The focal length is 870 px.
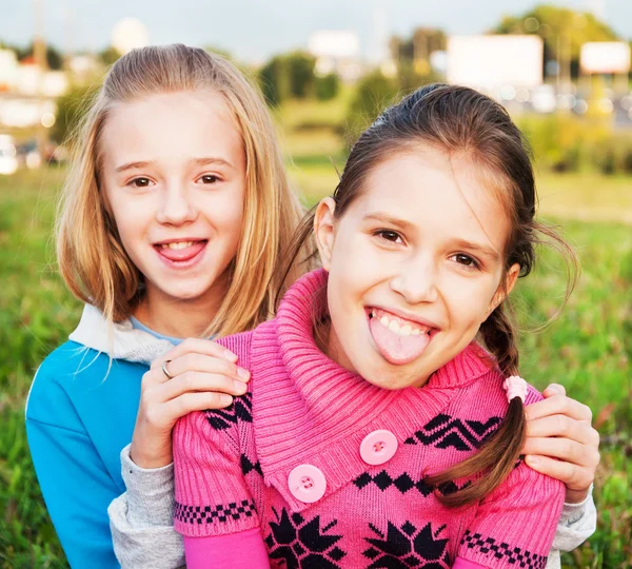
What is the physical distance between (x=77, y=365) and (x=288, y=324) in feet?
2.88

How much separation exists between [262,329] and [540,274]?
438 centimetres

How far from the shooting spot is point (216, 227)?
8.46 ft

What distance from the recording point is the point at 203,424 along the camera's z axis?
1.96 meters

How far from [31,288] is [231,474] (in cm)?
423

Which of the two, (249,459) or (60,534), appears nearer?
(249,459)

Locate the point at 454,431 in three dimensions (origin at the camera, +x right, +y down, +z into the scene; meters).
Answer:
(0.31, 0.33, 1.92)

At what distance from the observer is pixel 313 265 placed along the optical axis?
281 centimetres

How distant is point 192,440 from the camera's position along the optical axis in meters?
1.95

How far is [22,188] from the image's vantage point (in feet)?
41.6

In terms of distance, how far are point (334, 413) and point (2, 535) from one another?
156 cm

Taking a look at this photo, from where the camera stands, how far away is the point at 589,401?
3.90 m

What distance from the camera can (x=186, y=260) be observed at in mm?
2570

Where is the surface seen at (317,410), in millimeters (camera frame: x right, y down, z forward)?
(3, 275, 1896)

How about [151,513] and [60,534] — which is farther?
[60,534]

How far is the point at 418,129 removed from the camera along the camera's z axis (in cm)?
187

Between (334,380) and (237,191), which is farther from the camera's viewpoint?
(237,191)

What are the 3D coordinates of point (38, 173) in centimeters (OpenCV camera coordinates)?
(-519, -208, 1620)

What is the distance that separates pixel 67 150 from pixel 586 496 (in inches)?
86.2

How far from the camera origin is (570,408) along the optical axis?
1.99 m

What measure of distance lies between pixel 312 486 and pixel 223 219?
0.98 m
